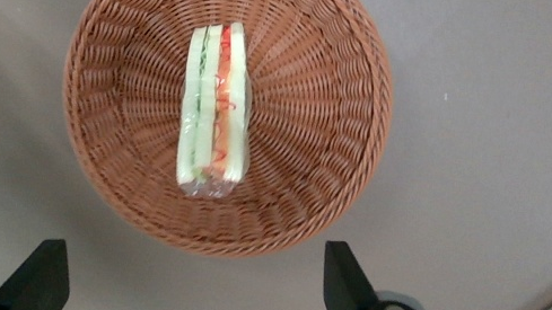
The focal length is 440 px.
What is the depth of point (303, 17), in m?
0.409
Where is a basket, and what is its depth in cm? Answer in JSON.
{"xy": [317, 67], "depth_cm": 41.5}
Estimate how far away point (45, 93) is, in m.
0.460
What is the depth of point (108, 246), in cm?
49.0
